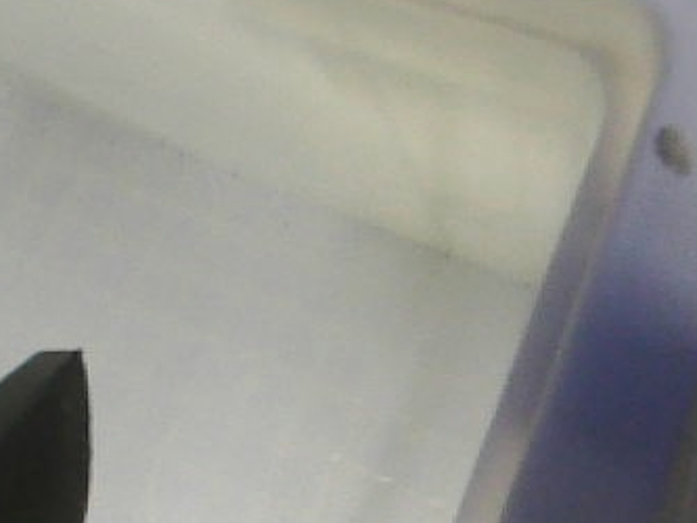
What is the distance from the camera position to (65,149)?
1.244 ft

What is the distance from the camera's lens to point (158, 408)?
1.161 ft

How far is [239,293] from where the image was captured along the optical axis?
35.7cm

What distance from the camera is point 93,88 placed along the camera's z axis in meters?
0.329

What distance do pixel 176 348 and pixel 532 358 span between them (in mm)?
256

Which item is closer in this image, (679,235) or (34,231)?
(679,235)

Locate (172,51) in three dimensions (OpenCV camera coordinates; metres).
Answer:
(-0.041, -0.049, 0.241)

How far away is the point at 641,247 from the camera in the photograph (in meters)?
0.110

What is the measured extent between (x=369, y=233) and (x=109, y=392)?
0.100 meters

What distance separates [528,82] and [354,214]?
195 millimetres

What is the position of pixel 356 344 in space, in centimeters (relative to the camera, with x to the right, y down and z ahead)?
(0.3, 2.7, 34.3)

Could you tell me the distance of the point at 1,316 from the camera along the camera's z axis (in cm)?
37.0

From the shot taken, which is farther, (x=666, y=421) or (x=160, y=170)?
(x=160, y=170)

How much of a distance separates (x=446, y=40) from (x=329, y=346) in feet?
0.673

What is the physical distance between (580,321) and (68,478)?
57 millimetres

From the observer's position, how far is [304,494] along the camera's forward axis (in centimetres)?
33.8

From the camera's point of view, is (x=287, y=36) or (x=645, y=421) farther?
(x=287, y=36)

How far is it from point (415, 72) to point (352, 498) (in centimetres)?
19.3

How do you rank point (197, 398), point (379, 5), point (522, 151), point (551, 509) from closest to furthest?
point (551, 509) < point (379, 5) < point (522, 151) < point (197, 398)

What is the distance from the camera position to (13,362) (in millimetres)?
365

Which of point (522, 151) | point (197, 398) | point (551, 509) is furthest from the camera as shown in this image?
point (197, 398)

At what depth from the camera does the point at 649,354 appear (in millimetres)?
110

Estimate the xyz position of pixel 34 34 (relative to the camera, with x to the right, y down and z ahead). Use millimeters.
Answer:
(-87, -63, 288)
